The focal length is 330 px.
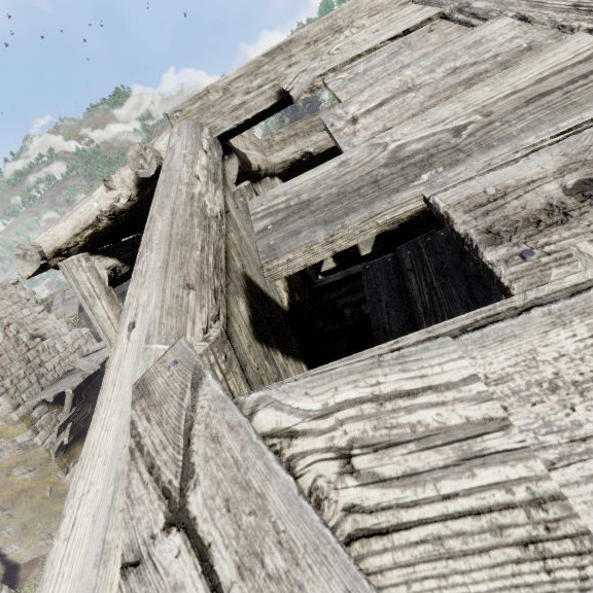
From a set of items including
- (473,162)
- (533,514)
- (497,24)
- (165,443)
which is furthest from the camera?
(497,24)

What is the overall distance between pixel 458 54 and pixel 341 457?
2.20 meters

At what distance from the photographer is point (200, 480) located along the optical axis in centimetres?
76

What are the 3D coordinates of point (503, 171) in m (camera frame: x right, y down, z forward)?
(0.80, -0.48, 1.26)

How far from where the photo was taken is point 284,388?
1.02 meters

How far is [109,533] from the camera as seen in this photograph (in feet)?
2.94

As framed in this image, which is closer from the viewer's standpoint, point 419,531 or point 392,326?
point 419,531

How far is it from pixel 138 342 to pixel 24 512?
1888 centimetres

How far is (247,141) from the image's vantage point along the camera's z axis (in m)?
5.21

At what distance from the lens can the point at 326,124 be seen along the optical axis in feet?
6.70

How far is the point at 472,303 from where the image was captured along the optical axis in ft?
7.43

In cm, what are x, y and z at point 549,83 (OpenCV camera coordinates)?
(109, -92, 139)

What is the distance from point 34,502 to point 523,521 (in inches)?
758

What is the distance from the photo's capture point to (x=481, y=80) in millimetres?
1629

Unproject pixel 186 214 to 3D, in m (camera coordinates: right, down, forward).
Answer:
(-0.67, -0.50, 1.99)

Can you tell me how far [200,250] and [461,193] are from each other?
4.29 ft

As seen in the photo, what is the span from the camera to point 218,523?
0.70 meters

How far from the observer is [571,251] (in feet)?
3.20

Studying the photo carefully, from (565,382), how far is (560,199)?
0.67 metres

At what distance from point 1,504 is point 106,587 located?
19302 mm

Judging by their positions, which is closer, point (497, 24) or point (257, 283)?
point (497, 24)

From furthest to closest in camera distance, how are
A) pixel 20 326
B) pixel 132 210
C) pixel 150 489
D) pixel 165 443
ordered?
pixel 20 326 → pixel 132 210 → pixel 165 443 → pixel 150 489

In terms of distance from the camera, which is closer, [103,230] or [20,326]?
[103,230]
